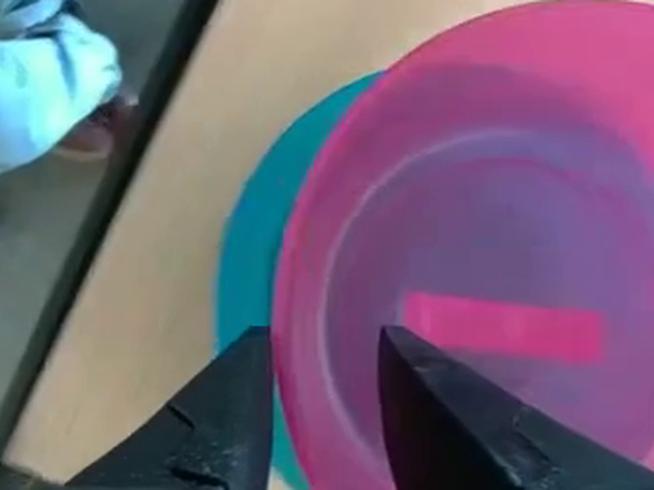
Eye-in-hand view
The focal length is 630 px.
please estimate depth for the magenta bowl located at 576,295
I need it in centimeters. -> 14.6cm
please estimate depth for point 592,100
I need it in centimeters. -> 13.8cm
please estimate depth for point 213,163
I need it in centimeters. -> 18.4cm
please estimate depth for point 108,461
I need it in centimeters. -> 6.1cm
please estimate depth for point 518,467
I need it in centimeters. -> 6.4cm
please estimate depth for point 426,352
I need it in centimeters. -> 9.5cm
